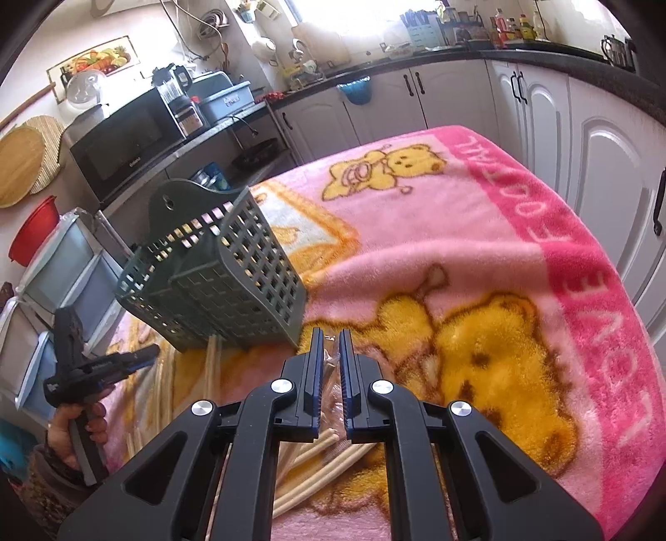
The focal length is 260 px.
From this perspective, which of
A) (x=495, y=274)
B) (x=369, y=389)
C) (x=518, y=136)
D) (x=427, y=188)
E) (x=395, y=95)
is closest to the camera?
(x=369, y=389)

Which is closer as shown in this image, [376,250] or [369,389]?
[369,389]

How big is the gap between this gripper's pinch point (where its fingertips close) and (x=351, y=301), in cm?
10.3

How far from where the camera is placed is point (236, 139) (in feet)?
4.967

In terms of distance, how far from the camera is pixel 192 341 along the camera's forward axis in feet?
0.819

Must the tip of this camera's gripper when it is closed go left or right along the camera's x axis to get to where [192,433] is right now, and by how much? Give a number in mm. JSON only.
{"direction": "left", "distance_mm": 37}

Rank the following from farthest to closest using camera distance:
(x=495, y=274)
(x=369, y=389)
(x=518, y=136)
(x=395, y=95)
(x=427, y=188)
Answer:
(x=395, y=95) → (x=518, y=136) → (x=427, y=188) → (x=495, y=274) → (x=369, y=389)

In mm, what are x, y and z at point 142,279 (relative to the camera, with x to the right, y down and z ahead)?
(-214, 7, 234)

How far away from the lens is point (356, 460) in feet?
0.430

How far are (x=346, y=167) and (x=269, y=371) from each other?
0.389 metres

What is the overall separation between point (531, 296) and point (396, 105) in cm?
133.8

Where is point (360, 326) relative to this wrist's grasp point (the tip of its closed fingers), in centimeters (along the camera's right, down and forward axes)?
(2.4, 0.7, 7.8)

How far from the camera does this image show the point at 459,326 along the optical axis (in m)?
0.171

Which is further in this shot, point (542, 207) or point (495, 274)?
point (542, 207)

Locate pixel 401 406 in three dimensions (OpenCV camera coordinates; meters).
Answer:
(0.021, 0.039, 0.066)

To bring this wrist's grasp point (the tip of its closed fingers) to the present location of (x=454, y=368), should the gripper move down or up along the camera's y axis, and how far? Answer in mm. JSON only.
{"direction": "down", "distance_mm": 28}

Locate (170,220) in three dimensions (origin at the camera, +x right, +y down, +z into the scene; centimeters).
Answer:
(-16.1, -5.4, 21.6)

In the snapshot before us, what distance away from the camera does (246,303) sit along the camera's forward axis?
0.180 metres

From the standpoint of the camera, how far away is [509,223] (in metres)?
0.214

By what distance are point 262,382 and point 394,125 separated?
4.671 feet

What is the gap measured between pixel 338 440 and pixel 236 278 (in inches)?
5.07

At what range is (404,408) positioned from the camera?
6.5 centimetres

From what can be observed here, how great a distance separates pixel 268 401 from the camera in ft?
0.222

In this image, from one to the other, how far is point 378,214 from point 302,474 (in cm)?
28.4

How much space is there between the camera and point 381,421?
65mm

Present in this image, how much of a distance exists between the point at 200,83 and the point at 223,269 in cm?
157.3

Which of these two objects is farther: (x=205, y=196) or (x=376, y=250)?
(x=376, y=250)
